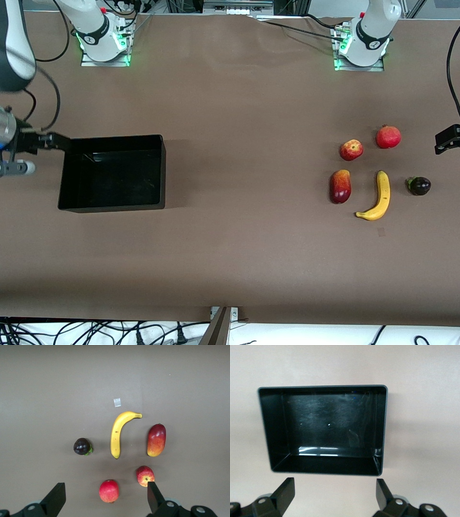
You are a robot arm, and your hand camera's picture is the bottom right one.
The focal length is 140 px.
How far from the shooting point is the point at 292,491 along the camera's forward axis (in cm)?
14.6

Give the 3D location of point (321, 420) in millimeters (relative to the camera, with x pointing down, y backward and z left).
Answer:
(-36, -432, 77)

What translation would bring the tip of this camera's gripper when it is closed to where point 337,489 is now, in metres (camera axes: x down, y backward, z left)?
(0.153, -0.342, 0.019)

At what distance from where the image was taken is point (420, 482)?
0.471 meters

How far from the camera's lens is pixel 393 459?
1.505 feet

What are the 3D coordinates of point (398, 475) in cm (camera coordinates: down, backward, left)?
(14.9, -47.1, -18.0)

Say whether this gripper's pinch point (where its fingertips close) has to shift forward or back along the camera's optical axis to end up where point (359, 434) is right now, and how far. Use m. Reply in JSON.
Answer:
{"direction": "forward", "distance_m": 0.271}

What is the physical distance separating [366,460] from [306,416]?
0.765ft

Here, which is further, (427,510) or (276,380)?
(276,380)

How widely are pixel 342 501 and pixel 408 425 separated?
360 mm

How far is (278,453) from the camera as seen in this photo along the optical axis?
405 millimetres

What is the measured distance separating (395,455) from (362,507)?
236 millimetres

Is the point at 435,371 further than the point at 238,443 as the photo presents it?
No

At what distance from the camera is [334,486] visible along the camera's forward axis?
1.655 ft

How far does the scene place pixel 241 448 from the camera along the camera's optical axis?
1.637 feet

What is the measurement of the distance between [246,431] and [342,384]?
0.372 meters

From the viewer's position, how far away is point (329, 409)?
0.422 m

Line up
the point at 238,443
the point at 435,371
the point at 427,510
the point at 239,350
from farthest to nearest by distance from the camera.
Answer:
1. the point at 238,443
2. the point at 239,350
3. the point at 435,371
4. the point at 427,510

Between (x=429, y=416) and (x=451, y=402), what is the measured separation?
7.1 centimetres

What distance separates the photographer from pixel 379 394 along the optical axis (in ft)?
1.222

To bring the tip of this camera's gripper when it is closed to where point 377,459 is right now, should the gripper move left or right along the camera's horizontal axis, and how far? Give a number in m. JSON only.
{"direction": "right", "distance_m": 0.102}

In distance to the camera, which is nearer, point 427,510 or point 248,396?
point 427,510

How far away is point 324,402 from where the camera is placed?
0.416 metres

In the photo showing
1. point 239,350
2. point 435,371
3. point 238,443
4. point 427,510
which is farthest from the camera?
point 238,443

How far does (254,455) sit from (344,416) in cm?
36.3

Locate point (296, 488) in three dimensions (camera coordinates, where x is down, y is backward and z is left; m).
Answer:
(0.215, -0.520, 0.185)

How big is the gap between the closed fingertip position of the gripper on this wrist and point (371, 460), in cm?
28.4
